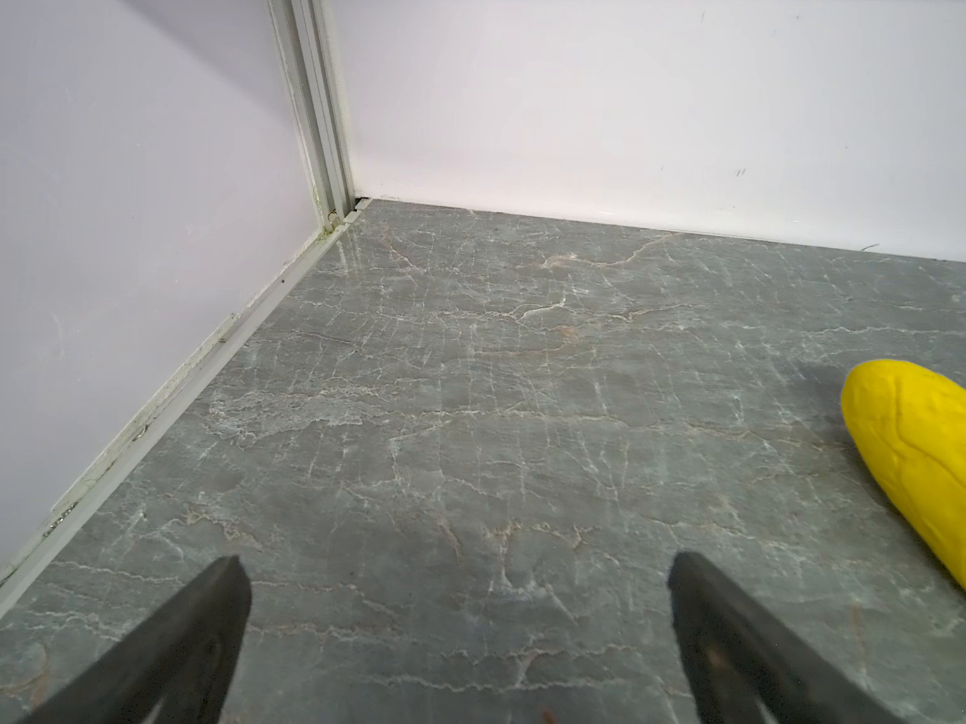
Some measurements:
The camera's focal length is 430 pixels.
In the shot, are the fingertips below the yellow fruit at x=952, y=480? Yes
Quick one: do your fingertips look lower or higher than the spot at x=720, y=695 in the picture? Higher
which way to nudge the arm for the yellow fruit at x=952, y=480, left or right Right
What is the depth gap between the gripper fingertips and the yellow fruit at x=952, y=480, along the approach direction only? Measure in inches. 3 inches
